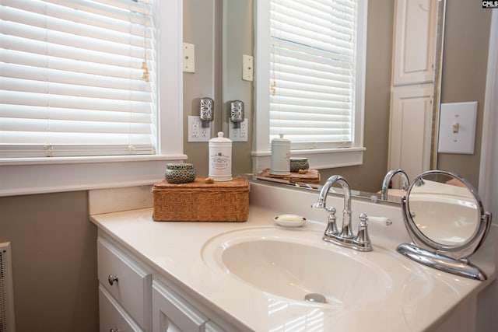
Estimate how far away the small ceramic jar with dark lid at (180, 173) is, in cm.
118.8
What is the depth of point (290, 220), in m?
1.036
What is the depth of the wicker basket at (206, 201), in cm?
113.6
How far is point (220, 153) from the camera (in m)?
1.256
